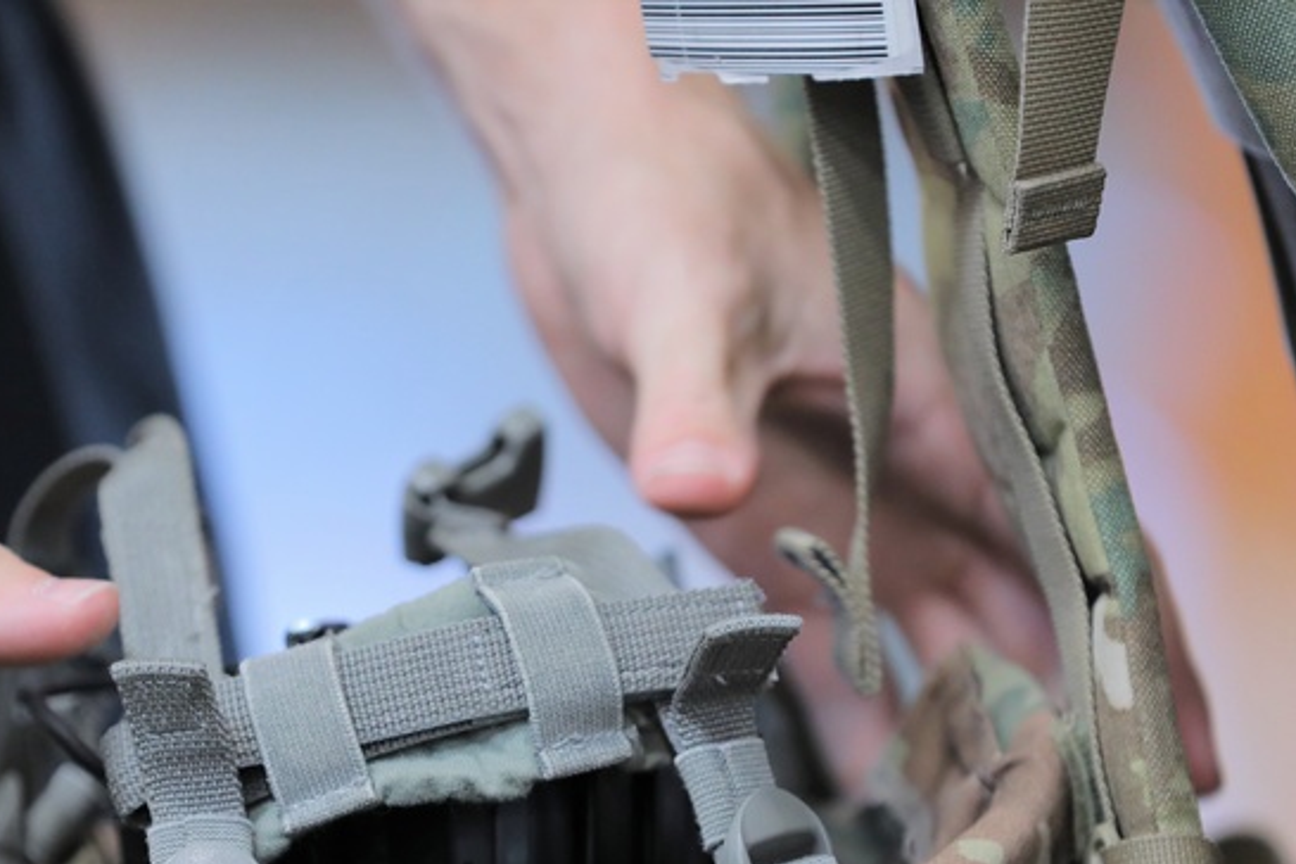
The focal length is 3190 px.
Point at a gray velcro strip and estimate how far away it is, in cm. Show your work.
Pixel: (480, 675)
Opposite edges: (105, 760), (789, 618)
Span in pixels = √((789 - 105)² + (760 - 618)²) = 699 px
Actual span ≈ 14.1 cm
Distance from the camera = focal length · actual span / span in pixels = 3190 · 14.1 / 699 = 64.3 cm
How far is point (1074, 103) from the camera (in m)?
0.62
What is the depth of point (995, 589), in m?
0.84
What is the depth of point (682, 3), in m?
0.67
